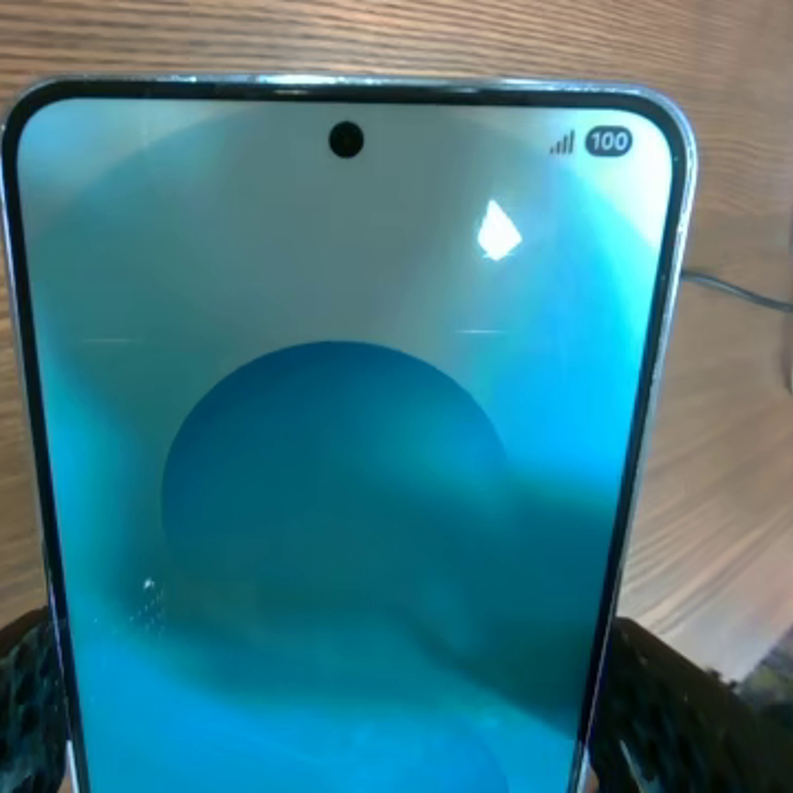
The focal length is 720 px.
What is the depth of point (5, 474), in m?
0.147
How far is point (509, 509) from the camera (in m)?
0.081
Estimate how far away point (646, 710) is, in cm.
7.8
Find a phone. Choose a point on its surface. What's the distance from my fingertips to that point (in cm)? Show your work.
Where the fingertips would meet: pixel (324, 651), depth ≈ 9.5 cm
Phone: pixel (342, 267), depth ≈ 7.3 cm
Forward = object depth − fingertip depth = 7.3 − 9.5 = -2.2 cm
Right of the fingertips ≈ 0.2 cm
Down from the fingertips ≈ -4.7 cm
Distance = √(forward² + right² + down²) = √((-2.2)² + 0.2² + (-4.7)²) = 5.2 cm
